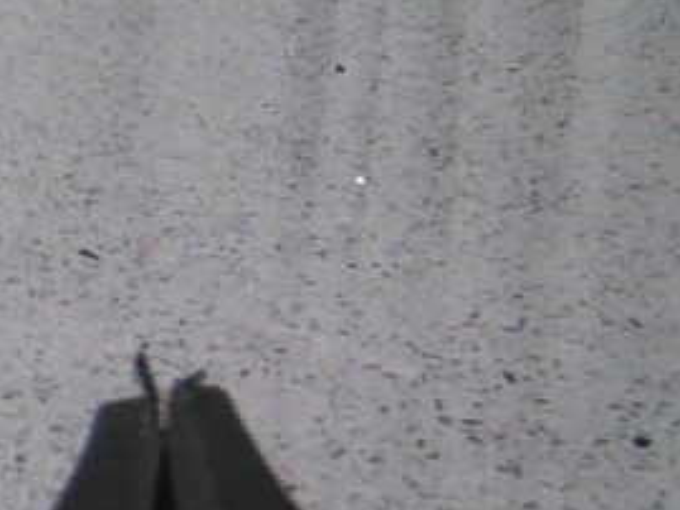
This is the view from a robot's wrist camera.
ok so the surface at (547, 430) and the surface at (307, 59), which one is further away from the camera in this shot The surface at (307, 59).
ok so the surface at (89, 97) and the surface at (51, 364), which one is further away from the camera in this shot The surface at (89, 97).
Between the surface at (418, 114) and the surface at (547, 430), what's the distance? Roughly 5.3 inches.
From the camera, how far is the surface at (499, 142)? Roughly 13.4 inches.
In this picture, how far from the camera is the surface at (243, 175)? Roughly 12.7 inches.
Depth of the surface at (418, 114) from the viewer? Roughly 14.0 inches.
